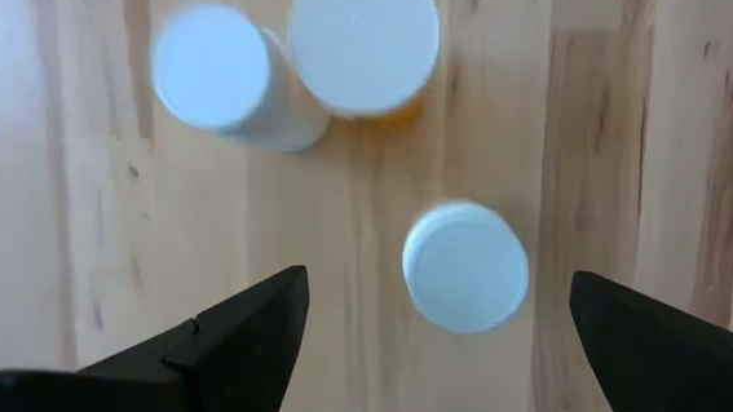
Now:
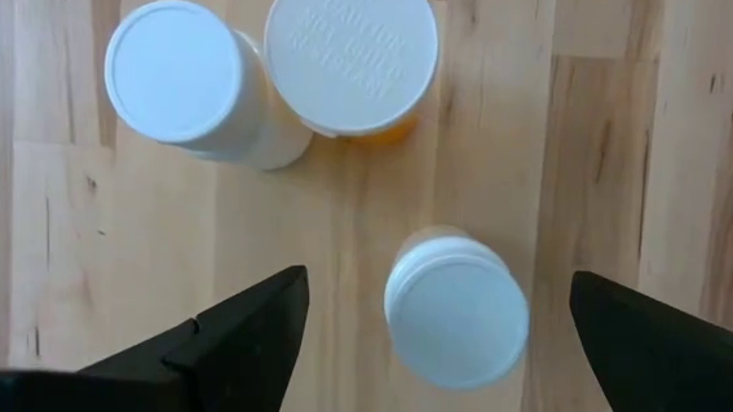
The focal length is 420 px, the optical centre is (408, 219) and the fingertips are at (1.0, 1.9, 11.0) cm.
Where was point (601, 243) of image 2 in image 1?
[602, 204]
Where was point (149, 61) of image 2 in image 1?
[189, 58]
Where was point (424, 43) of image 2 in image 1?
[426, 29]
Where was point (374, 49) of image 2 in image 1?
[383, 37]
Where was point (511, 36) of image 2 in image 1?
[510, 15]
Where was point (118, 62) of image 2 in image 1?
[163, 61]
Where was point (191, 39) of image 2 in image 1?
[225, 38]
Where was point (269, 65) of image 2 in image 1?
[292, 56]
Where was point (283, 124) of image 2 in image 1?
[305, 110]
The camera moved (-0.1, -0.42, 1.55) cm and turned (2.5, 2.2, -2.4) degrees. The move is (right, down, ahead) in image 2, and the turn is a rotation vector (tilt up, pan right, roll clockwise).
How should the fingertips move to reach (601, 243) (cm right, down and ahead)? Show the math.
Match in image 1: (602, 204)
Lens distortion: small
With the camera's turn undone = (602, 204) rotated by (-2.5, -2.2, 2.4) degrees = (583, 230)
Disparity in x = 583 - 601 = -18 px
Pixels from centre = 583 - 408 = 175 px
Depth = (focal length * move right - pixels from centre * move ahead) / disparity = (420 * (-0.1) - 175 * 1.55) / (-18) = (-42 - 271.25) / (-18) = -313.25 / (-18) = 17.4 cm
Right of the camera = (x - centre x) * depth / focal length = (601 - 408) * 17.4 / 420 = 8.0 cm
Down from the camera = (y - centre y) * depth / focal length = (243 - 219) * 17.4 / 420 = 1.0 cm
From the fingertips = (right, down, depth) - fingertips = (8.0, 1.0, 17.4) - (1.0, 1.9, 11.0) = (7.0, -0.9, 6.4) cm
Would the fingertips close on that exact spot? no
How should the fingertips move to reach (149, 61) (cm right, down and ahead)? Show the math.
Match in image 1: (189, 58)
Lens distortion: small
With the camera's turn undone = (189, 58) rotated by (-2.5, -2.2, 2.4) degrees = (178, 66)
Disparity in x = 178 - 149 = 29 px
Pixels from centre = 178 - 408 = -230 px
Depth = (focal length * move right - pixels from centre * move ahead) / disparity = (420 * (-0.1) - (-230) * 1.55) / 29 = (-42 - (-356.5)) / 29 = 314.5 / 29 = 10.8 cm
Right of the camera = (x - centre x) * depth / focal length = (149 - 408) * 10.8 / 420 = -6.7 cm
Down from the camera = (y - centre y) * depth / focal length = (61 - 219) * 10.8 / 420 = -4.1 cm
From the fingertips = (right, down, depth) - fingertips = (-6.7, -4.1, 10.8) - (1.0, 1.9, 11.0) = (-7.7, -6.0, -0.2) cm
Would the fingertips close on that exact spot? no
